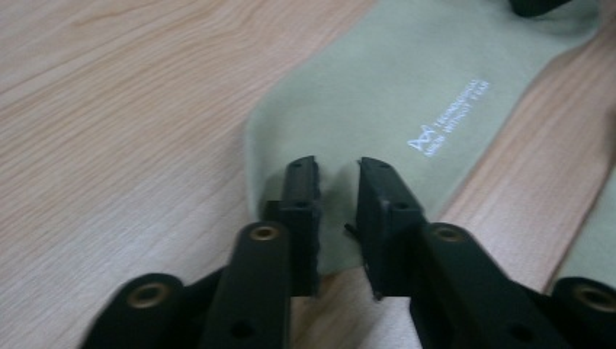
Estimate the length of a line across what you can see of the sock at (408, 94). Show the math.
Actual size ≈ 7.3 cm
Edge pixels: (340, 37), (480, 156)
Size in pixels = √((480 − 340)² + (156 − 37)²) = 184 px
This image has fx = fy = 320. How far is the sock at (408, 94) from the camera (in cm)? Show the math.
Distance from the camera = focal length × actual size / size in pixels = 320 × 7.3 / 184 = 12.7 cm
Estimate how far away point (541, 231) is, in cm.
11.5
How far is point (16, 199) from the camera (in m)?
0.108
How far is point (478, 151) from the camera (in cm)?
11.5
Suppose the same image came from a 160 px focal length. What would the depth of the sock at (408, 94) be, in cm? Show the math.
Distance from the camera = focal length × actual size / size in pixels = 160 × 7.3 / 184 = 6.3 cm
